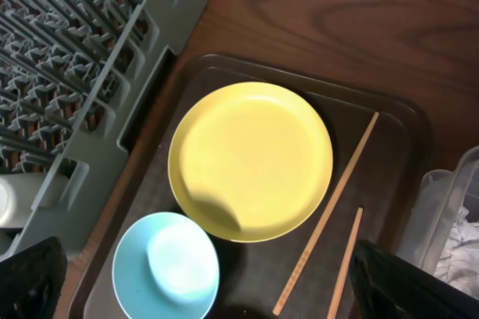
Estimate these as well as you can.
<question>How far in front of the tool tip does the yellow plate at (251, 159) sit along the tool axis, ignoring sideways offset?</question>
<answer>23.7 cm more.</answer>
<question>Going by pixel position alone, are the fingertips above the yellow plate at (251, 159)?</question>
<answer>No.</answer>
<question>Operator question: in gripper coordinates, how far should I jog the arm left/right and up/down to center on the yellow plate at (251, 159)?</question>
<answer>Shift 5.4 cm to the right and 7.2 cm down.</answer>
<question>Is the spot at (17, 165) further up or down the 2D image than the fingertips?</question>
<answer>In the 2D image, the spot at (17, 165) appears further up.</answer>
